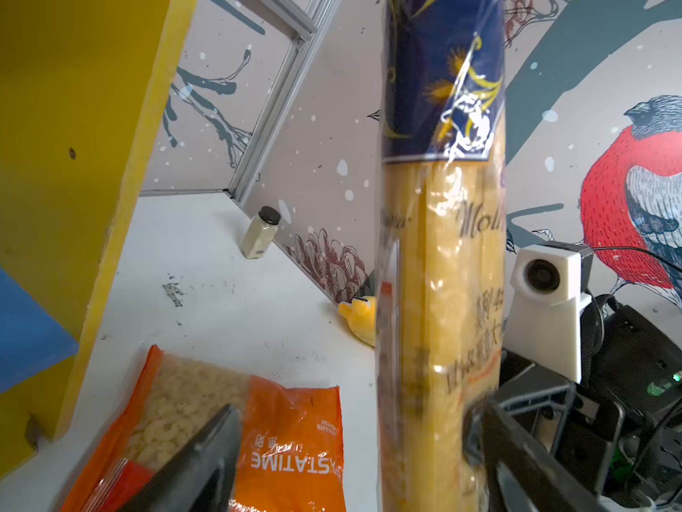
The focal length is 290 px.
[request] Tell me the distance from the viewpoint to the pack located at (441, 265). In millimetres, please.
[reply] I'd say 90 mm.
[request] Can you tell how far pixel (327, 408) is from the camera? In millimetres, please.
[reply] Around 418 mm.
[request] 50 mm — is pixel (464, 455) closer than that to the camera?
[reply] no
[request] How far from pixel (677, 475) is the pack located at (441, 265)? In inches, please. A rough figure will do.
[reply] Around 13 in.
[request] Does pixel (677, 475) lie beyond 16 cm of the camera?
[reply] yes
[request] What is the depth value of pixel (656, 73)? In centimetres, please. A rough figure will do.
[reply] Pixel (656, 73) sits about 41 cm away.
